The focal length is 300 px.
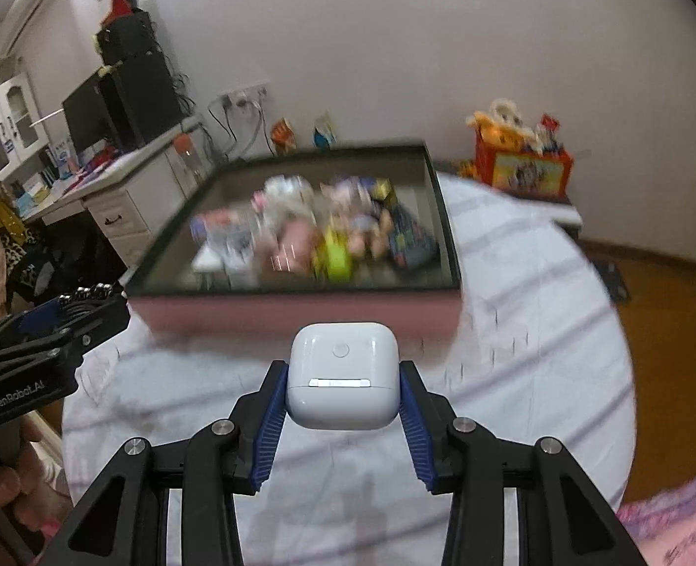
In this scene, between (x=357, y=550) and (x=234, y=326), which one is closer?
(x=357, y=550)

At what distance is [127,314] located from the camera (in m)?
0.143

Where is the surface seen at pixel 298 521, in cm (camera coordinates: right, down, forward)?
(-2.8, 13.6, 13.4)

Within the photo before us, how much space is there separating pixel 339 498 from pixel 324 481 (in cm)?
1.5

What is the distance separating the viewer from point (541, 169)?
0.794 m

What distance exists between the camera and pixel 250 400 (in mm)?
89

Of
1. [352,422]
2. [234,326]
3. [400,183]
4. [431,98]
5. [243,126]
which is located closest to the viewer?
[352,422]

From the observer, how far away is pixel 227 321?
224 millimetres

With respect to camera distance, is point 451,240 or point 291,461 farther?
point 451,240

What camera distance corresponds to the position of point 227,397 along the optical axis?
0.653 feet

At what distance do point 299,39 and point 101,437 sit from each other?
121.0 centimetres

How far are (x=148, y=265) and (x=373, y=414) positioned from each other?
26.6 centimetres

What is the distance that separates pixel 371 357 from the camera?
0.107 metres

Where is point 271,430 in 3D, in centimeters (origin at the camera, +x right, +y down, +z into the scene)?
(-2.3, 4.5, 8.3)

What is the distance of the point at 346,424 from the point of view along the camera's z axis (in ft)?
0.324

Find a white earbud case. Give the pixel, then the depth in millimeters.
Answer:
(342, 375), 103 millimeters

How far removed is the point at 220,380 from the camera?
0.209 meters

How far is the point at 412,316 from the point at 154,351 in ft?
0.745
